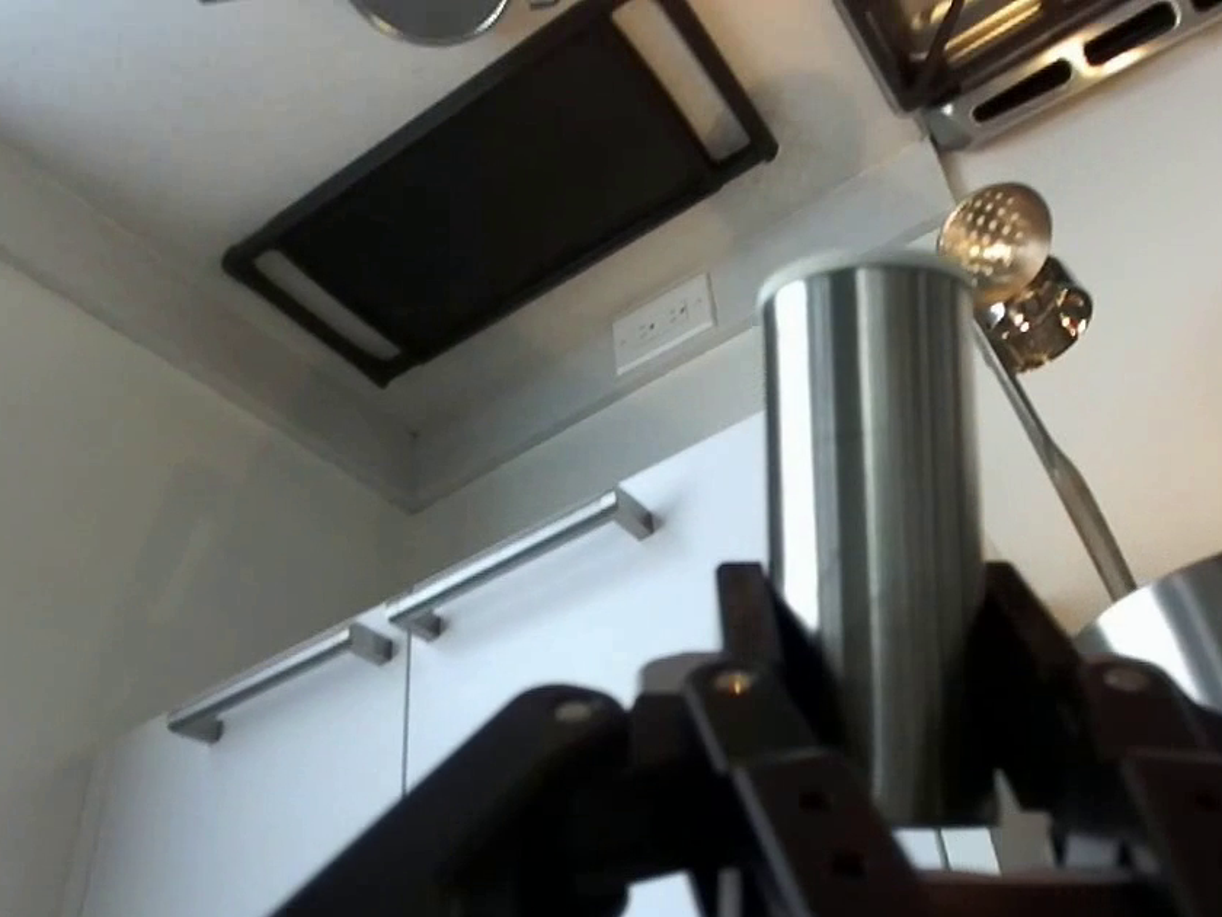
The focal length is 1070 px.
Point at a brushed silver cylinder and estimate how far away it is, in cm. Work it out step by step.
Pixel: (872, 422)
Endpoints: (768, 544), (983, 535)
Size in the image = sqrt((983 - 768)^2 + (544 - 535)^2) = 215 px
Real size ≈ 3.0 cm
Depth = focal length * real size / size in the image = 1070 * 3.0 / 215 = 14.9 cm
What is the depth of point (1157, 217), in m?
0.892
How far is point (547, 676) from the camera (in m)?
0.583
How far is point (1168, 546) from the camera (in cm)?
75.9
